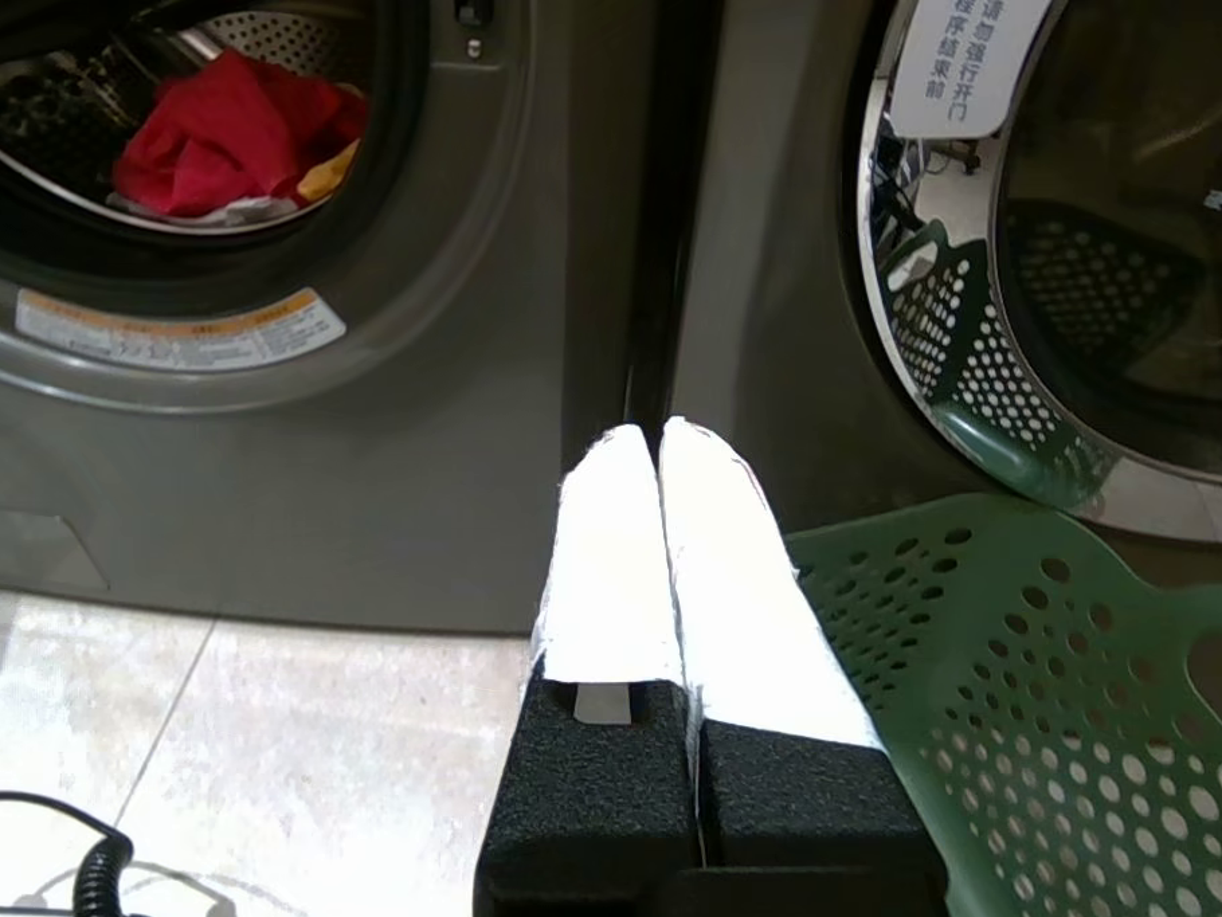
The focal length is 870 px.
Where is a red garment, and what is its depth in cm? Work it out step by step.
Pixel: (249, 122)
Endpoints: (219, 207), (267, 64)
Apparent span = sqrt((267 - 219)**2 + (207 - 64)**2) = 151 px
Actual span ~ 11.0 cm
Depth = focal length * actual span / apparent span = 870 * 11.0 / 151 = 63.4 cm
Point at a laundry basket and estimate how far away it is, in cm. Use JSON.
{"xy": [1120, 834], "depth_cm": 57.1}
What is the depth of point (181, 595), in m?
0.803
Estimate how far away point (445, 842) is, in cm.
70.5
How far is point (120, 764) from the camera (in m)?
0.741
